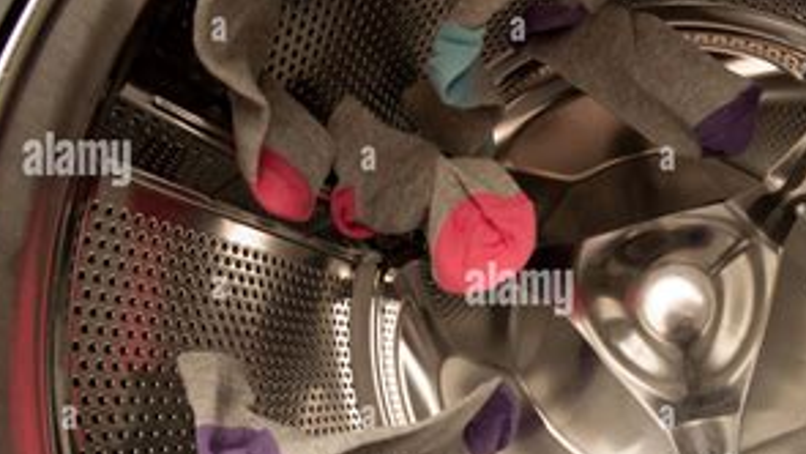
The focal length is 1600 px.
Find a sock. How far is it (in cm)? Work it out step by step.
Location: (293, 449)
Edges: (198, 430), (512, 438)
Size in the image = √((512 − 198)² + (438 − 430)²) = 314 px
Actual size ≈ 18.0 cm
Distance from the camera = focal length × actual size ÷ size in the image = 1600 × 18.0 ÷ 314 = 91.7 cm
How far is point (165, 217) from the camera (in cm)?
94.1
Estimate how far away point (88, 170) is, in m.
0.88
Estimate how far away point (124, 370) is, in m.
0.91
